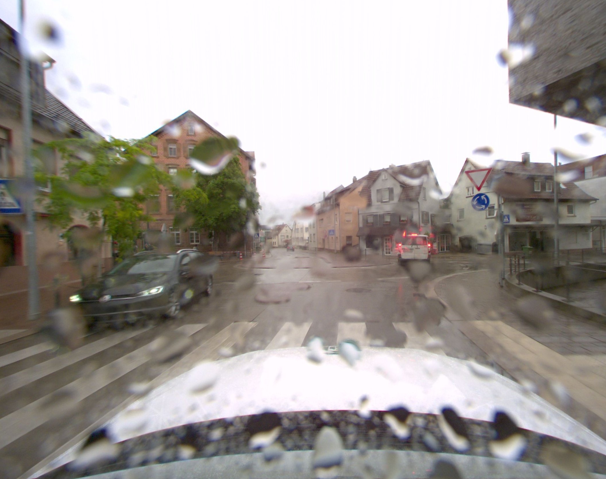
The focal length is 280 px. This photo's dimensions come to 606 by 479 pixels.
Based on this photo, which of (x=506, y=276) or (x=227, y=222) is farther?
(x=227, y=222)

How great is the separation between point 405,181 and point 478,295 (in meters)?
23.8

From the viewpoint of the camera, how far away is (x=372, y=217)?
98.9ft

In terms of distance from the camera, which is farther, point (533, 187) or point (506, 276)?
point (533, 187)

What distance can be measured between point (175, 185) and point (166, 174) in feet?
2.04

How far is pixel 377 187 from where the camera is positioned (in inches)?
1159

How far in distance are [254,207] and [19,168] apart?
20166 mm

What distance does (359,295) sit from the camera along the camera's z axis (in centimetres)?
757

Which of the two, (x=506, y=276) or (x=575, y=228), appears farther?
(x=575, y=228)

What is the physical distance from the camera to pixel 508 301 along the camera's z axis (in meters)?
6.07

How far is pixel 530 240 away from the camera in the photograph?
28.8 metres

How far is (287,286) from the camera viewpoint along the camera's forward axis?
916cm

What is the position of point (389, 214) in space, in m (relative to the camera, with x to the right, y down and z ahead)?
(9.28, -2.59, 28.65)

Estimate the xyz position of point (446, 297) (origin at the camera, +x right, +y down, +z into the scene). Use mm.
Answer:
(3637, 1445, 6675)

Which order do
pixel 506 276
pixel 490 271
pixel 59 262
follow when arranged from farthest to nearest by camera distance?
pixel 59 262
pixel 490 271
pixel 506 276

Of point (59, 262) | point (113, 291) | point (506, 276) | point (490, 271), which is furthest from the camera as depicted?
point (59, 262)

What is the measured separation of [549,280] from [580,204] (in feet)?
80.8

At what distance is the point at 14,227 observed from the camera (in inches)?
437

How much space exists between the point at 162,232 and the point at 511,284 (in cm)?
3162

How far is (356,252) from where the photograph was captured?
36.8 m

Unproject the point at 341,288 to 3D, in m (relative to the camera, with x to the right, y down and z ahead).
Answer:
(1.26, 1.52, 8.73)

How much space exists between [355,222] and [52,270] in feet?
103

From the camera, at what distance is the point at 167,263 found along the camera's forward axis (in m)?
7.69
